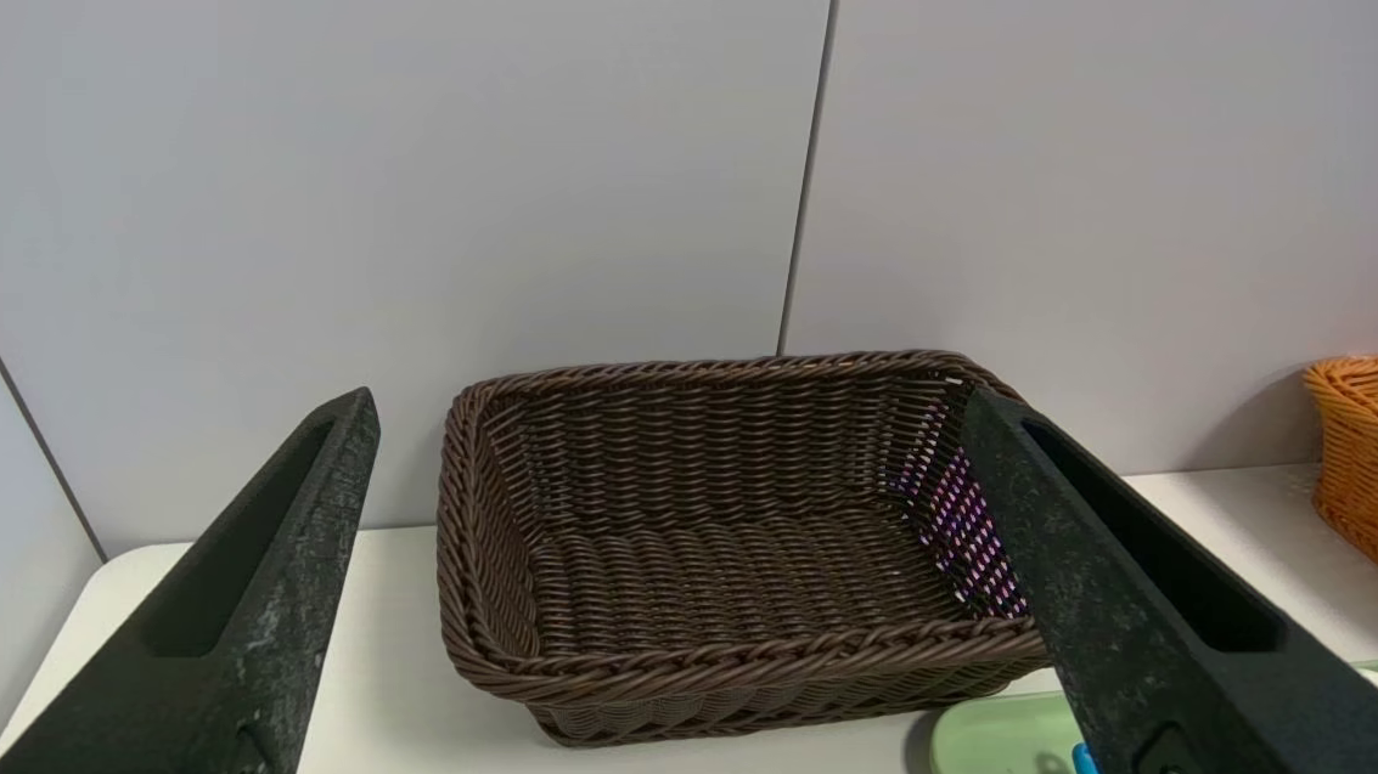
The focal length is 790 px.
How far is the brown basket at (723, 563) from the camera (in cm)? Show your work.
Physical size ≈ 18.8 cm
Edges: (721, 363), (751, 731)
Size in pixels = √((751 − 721)² + (731 − 363)²) = 369 px
Distance = focal length × physical size / size in pixels = 790 × 18.8 / 369 = 40.2 cm
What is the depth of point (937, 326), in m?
0.445
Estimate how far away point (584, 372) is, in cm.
42.5
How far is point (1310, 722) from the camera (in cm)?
6.6
